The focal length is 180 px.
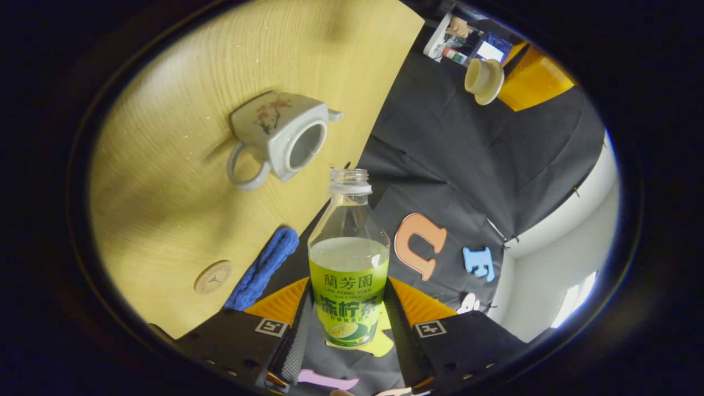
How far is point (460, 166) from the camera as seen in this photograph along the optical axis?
864 mm

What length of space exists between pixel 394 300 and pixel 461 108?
1194mm

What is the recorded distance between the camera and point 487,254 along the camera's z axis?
96.1cm

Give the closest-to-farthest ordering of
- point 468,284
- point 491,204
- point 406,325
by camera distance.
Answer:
point 406,325, point 468,284, point 491,204

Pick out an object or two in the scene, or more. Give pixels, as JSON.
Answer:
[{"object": "round coaster", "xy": [214, 276]}, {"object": "wooden table", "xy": [163, 81]}, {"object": "white teapot", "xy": [280, 140]}, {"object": "green-labelled water bottle", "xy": [349, 270]}, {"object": "teapot lid", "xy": [483, 81]}]

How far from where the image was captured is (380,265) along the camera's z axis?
100 mm

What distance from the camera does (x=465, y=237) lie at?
0.93 m

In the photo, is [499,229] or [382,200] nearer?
[382,200]

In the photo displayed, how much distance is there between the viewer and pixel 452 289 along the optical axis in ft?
2.43

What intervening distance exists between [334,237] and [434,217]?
923 millimetres

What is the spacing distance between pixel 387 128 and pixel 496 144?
0.81 m

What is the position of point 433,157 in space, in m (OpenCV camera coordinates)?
(0.457, -0.261, 0.901)

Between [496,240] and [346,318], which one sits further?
[496,240]

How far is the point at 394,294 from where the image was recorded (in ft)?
0.33

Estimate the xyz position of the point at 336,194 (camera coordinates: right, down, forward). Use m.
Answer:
(-0.010, -0.002, 0.110)

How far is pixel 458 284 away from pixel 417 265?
1.200 ft

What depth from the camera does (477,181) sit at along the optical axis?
2.879 feet

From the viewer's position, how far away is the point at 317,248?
0.338 feet
